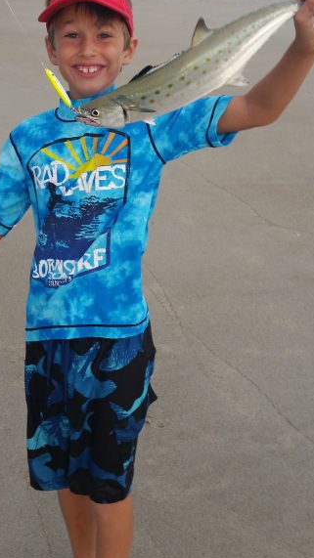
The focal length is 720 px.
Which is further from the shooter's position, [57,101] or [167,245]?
[57,101]

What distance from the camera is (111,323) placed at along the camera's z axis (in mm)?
1862

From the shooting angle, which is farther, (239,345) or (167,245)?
(167,245)

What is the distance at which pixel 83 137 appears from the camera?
73.6 inches

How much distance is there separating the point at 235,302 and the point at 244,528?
1430mm

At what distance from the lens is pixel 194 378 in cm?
315

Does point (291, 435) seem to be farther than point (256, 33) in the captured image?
Yes

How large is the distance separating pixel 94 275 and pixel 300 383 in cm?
155

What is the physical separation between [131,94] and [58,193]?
0.38 meters

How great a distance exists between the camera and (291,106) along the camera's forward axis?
660 cm

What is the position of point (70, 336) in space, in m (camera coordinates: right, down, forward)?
(-0.22, 0.15, 1.86)

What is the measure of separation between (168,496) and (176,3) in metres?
13.1

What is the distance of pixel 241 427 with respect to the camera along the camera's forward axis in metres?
2.88

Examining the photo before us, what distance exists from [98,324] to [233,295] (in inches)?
78.1

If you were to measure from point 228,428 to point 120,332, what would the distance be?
116 centimetres

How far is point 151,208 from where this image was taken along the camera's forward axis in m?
1.96

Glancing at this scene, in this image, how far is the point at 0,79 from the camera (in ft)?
25.1

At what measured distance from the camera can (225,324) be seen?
3525 mm

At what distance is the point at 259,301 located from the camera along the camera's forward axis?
3714mm

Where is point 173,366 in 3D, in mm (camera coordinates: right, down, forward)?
(71, 384, 3222)

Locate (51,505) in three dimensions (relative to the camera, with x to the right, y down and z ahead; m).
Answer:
(-0.37, 0.78, 2.53)

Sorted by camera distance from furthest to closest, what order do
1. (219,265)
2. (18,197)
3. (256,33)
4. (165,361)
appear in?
(219,265) → (165,361) → (18,197) → (256,33)

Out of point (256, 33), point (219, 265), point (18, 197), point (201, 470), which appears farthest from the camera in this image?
point (219, 265)
